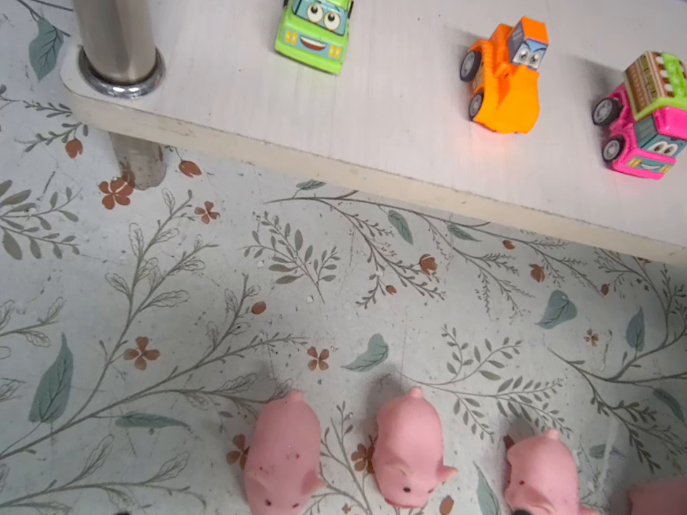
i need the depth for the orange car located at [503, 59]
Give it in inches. Around 7.7 inches.
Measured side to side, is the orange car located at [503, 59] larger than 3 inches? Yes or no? No
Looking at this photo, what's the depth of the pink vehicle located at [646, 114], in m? Looks like 0.207 meters.
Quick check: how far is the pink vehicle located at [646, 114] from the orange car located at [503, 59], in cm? I'd say 7.8 centimeters.
